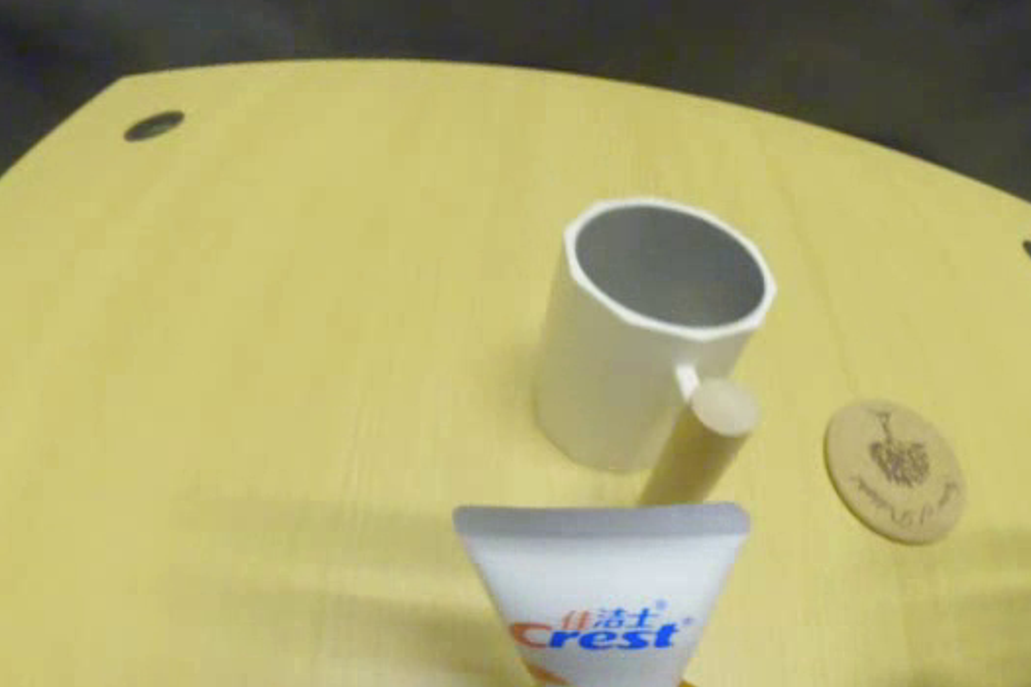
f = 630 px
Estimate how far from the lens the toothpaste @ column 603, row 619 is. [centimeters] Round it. Its depth is about 9 centimeters.
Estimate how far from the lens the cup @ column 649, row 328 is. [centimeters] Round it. Its depth is about 21 centimeters.
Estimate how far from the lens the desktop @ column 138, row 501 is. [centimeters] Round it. Its depth is about 22 centimeters.
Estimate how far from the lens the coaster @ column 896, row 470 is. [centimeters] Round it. Its depth is about 32 centimeters.
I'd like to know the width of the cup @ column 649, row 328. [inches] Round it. Probably around 3 inches.
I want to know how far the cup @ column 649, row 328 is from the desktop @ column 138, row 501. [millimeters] Roughly 234 millimeters in a straight line.
